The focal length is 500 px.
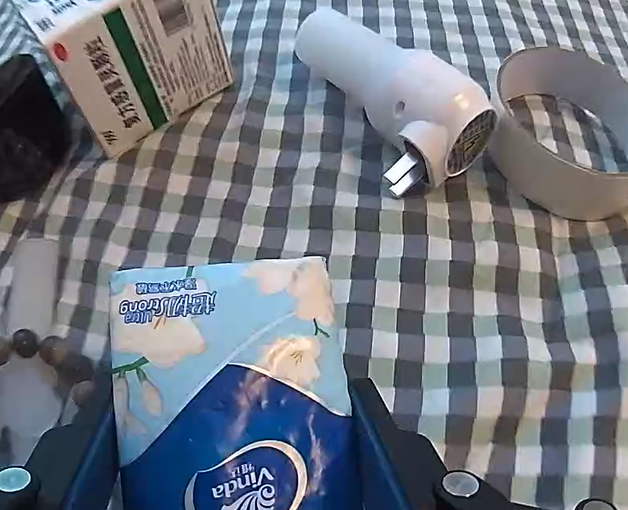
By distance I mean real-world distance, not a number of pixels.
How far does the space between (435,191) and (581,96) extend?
10.5cm

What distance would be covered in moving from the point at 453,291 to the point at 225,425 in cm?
11.0

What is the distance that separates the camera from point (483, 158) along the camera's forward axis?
20.9cm

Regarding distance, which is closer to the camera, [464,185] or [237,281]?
[237,281]

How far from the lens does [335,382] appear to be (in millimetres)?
105

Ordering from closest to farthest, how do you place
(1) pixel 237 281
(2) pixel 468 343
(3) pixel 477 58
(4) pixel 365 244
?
(1) pixel 237 281
(2) pixel 468 343
(4) pixel 365 244
(3) pixel 477 58

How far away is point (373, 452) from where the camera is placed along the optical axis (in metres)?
0.09

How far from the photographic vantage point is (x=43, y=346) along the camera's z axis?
16.5 cm

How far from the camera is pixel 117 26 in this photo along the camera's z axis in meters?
0.17

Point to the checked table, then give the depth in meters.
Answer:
(599, 402), 0.143 meters

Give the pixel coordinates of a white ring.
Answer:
(571, 137)

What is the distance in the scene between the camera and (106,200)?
0.21 metres

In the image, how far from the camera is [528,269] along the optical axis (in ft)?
0.59

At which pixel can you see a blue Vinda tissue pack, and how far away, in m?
[237,426], 0.095 m

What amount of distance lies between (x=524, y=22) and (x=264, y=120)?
0.569 feet

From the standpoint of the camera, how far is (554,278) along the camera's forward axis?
0.582 feet

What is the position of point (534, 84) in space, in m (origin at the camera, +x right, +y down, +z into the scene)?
(0.112, -0.083, 0.221)

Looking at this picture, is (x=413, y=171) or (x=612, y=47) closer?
(x=413, y=171)

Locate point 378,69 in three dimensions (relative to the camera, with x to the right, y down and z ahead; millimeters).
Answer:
(28, -76, 195)

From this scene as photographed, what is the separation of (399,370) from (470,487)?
0.09 meters
